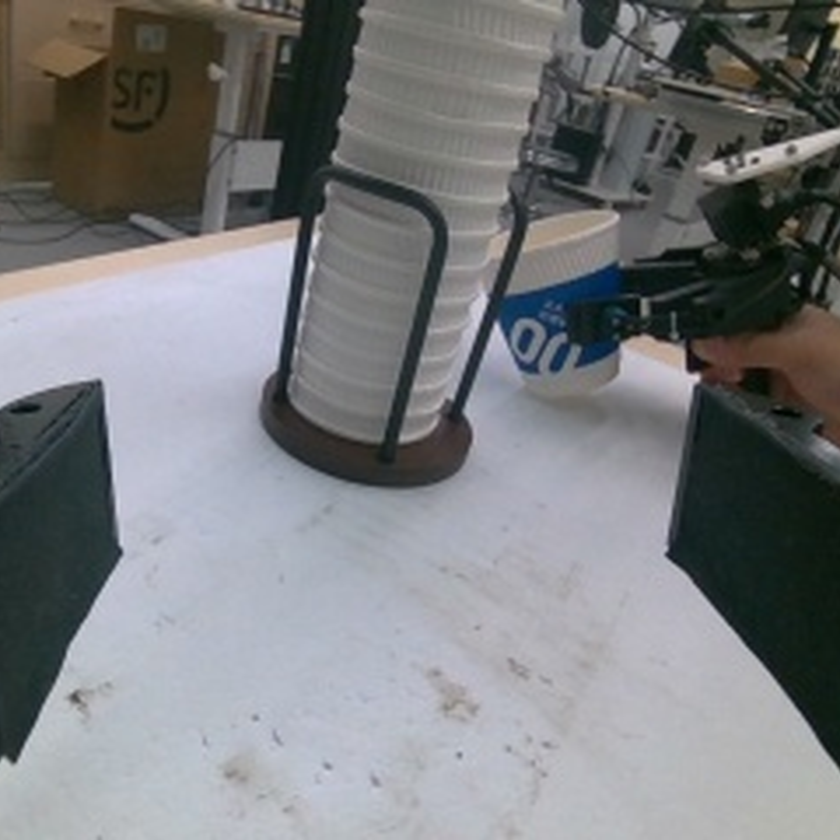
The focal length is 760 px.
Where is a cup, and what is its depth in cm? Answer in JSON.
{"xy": [568, 250], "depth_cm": 41.4}
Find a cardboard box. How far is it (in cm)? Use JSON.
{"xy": [138, 92], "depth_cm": 238.6}
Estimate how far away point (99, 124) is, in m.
2.37
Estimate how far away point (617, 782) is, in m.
0.23
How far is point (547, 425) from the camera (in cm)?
43.8
